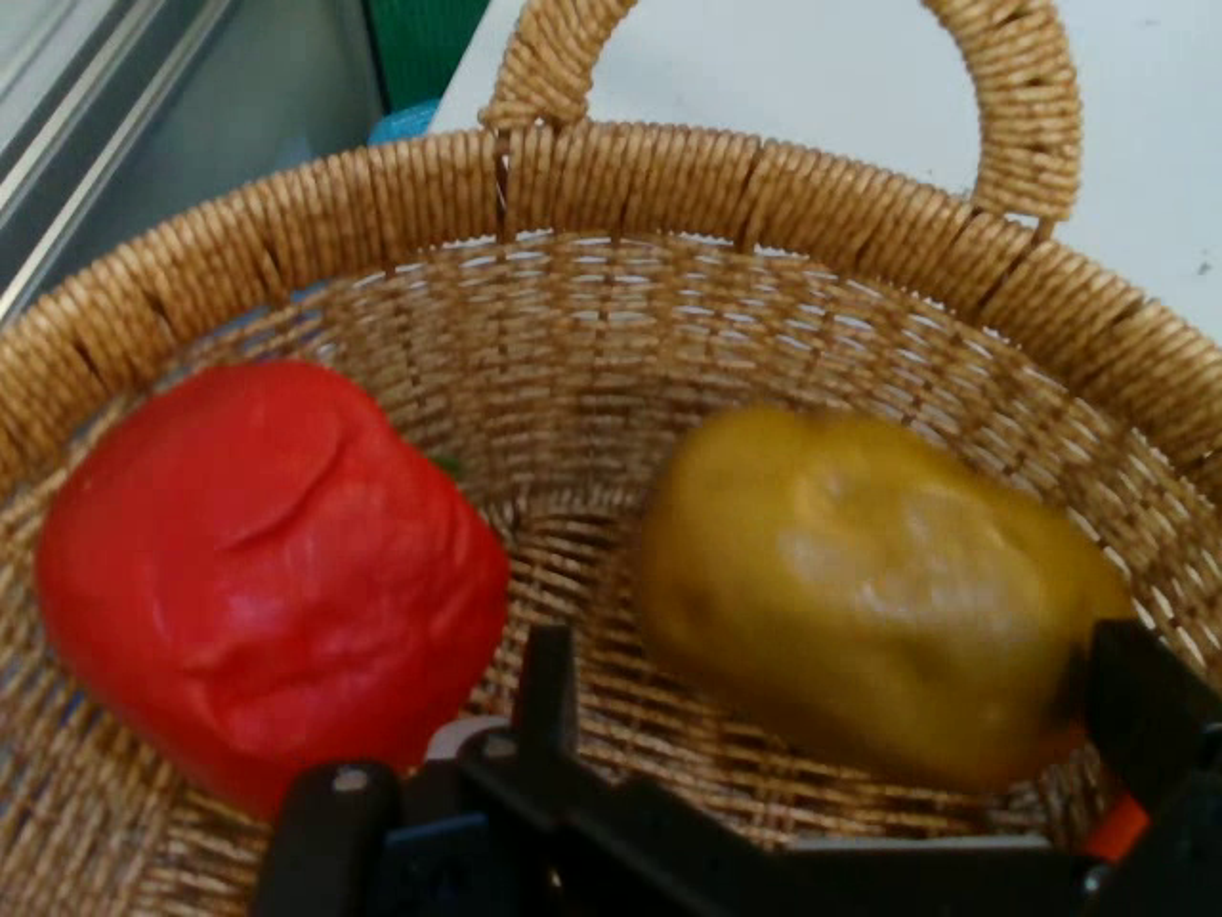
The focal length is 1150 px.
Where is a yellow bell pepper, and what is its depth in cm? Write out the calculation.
Location: (877, 591)
Opposite edges: (796, 743), (951, 456)
Size in the image = sqrt((951 - 796)^2 + (743 - 456)^2) = 326 px
Actual size ≈ 5.9 cm
Depth = focal length * actual size / size in the image = 1150 * 5.9 / 326 = 20.8 cm
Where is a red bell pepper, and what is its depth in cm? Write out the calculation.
Location: (268, 556)
Opposite edges: (142, 733), (403, 442)
Size in the image = sqrt((403 - 142)^2 + (733 - 442)^2) = 391 px
Actual size ≈ 6.0 cm
Depth = focal length * actual size / size in the image = 1150 * 6.0 / 391 = 17.6 cm
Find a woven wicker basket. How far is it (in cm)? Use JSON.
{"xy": [766, 180], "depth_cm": 21.9}
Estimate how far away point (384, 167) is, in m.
0.214
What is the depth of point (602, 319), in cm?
24.9
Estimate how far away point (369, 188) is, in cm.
21.3
